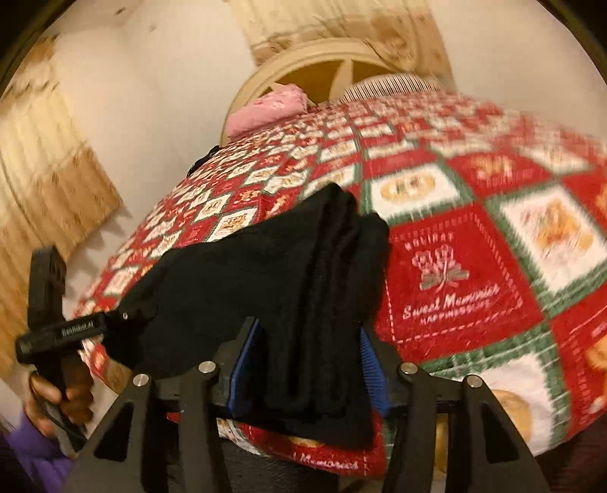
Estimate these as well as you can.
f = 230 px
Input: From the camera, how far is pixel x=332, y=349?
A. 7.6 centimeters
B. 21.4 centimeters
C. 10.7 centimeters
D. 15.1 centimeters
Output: C
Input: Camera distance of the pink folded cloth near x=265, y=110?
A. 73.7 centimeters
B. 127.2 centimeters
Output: B
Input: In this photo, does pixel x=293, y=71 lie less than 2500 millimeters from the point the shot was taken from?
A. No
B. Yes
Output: B
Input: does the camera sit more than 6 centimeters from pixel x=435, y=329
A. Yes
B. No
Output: A
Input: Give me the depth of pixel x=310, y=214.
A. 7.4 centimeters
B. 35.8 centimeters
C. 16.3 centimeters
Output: C
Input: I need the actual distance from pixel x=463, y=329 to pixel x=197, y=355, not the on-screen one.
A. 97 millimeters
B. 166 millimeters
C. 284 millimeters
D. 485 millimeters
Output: B
